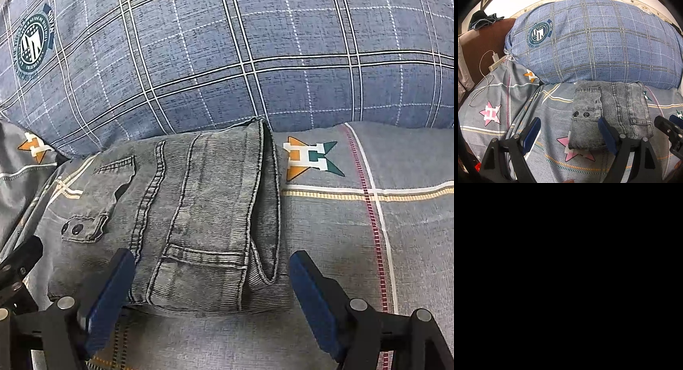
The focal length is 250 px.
Input: the camera and pixel (109, 113) less than 27 centimeters apart? True or false?
Output: false
Input: between pixel (55, 21) and pixel (269, 186) which is further from camera
Output: pixel (55, 21)
Input: Is pixel (389, 357) located more distant from the camera compared to pixel (88, 227)? True or false?
Output: false
Input: From this vantage point, how far off is pixel (200, 191)?
Output: about 22.6 centimeters
